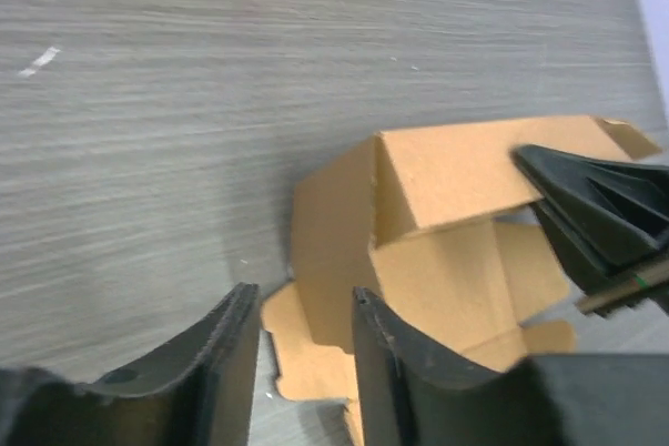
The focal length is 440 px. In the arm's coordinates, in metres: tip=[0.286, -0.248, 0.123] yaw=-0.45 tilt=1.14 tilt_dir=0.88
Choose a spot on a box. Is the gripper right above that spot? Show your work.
Box: at (396, 220)
Where the gripper would land: (218, 311)
Offset right in the picture ≈ 0.057 m
Offset up in the picture ≈ 0.039 m
Picture right, in the arm's axes = (cos(yaw), sin(yaw)) = (cos(-0.45), sin(-0.45)) = (0.900, -0.435)
Picture up, in the arm's axes = (-sin(yaw), cos(yaw)) = (0.435, 0.900)
Move = offset right × picture right + offset up × picture up = 0.057 × (0.900, -0.435) + 0.039 × (0.435, 0.900) = (0.068, 0.010) m
Goal = tip + move = (0.286, -0.248) + (0.068, 0.010) = (0.354, -0.238) m
Distance to move = √(0.068² + 0.010²) = 0.069 m
Lined up (within 0.02 m)? 0.069 ≥ 0.02, so no
